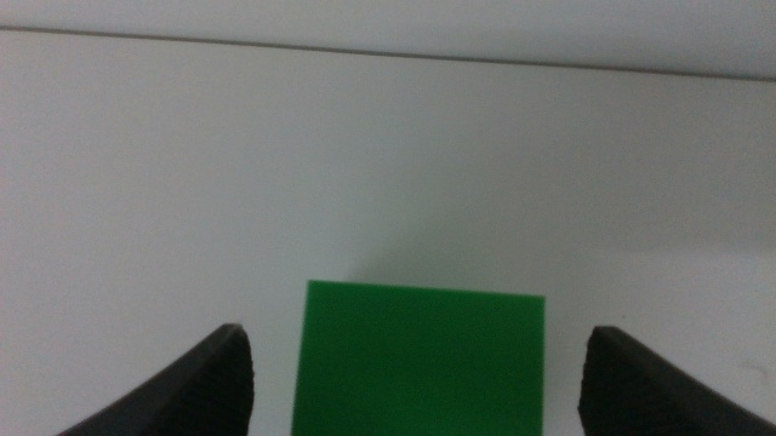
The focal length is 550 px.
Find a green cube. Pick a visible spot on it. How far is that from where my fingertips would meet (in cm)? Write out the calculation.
Where the fingertips would meet: at (414, 368), depth ≈ 11.9 cm
Green cube: at (421, 359), depth ≈ 11.8 cm
Forward = object depth - fingertip depth = 11.8 - 11.9 = -0.1 cm
Right of the fingertips ≈ 0.2 cm
Down from the fingertips ≈ -0.2 cm
Straight-line distance = sqrt(forward^2 + right^2 + down^2) = sqrt((-0.1)^2 + 0.2^2 + (-0.2)^2) = 0.3 cm
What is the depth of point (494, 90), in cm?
17.3
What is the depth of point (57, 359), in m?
0.159
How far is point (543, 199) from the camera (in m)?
0.165
